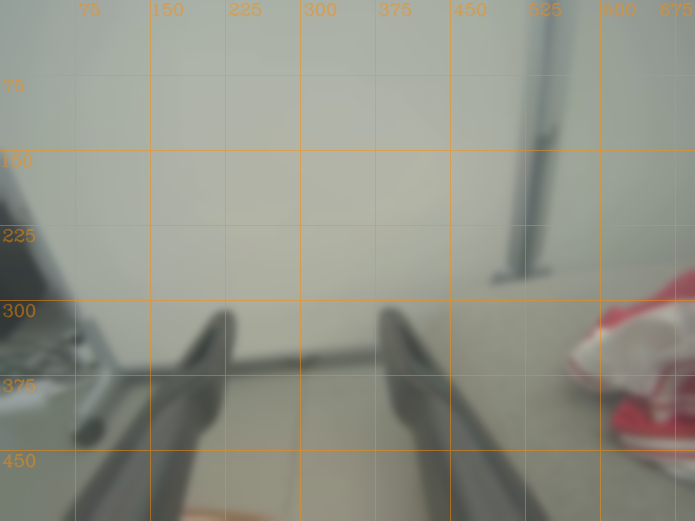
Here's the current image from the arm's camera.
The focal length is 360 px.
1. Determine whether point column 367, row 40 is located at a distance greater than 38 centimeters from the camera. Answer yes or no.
yes
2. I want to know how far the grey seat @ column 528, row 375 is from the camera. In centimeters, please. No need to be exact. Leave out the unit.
33
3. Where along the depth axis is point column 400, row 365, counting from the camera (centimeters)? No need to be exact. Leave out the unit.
9
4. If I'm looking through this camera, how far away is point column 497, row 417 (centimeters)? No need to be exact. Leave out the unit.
31
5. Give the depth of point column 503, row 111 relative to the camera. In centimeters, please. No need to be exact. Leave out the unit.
66
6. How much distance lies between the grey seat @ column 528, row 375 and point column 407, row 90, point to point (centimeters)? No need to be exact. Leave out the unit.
50
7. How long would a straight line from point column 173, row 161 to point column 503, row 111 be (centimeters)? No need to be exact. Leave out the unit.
59
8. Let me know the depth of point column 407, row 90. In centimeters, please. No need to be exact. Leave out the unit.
63
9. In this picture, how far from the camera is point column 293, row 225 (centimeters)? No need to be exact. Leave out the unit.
71
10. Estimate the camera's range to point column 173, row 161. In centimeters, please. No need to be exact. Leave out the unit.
64
